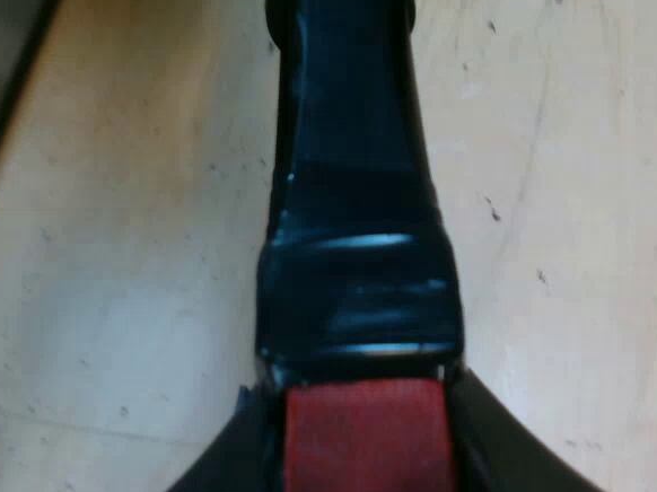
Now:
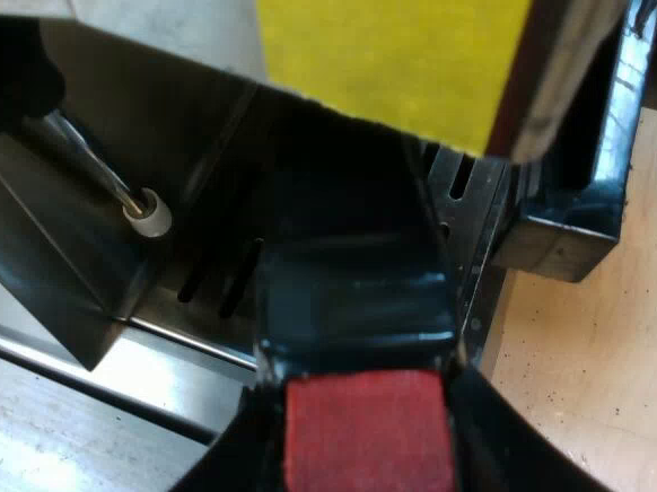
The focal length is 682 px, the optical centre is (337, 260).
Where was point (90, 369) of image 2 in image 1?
out of view
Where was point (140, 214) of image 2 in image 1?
out of view
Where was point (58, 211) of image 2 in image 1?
out of view
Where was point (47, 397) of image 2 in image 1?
out of view
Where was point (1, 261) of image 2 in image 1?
out of view
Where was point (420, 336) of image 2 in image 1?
moved
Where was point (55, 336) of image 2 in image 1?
out of view
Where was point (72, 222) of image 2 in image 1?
out of view
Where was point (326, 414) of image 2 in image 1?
moved
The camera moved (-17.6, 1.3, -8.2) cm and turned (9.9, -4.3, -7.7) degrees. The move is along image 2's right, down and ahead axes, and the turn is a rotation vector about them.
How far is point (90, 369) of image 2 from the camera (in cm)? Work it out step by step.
In image 1: out of view, so can't triangulate
Depth ~ 23.1 cm
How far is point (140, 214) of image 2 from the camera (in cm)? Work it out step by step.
In image 1: out of view, so can't triangulate
Depth ~ 21.9 cm
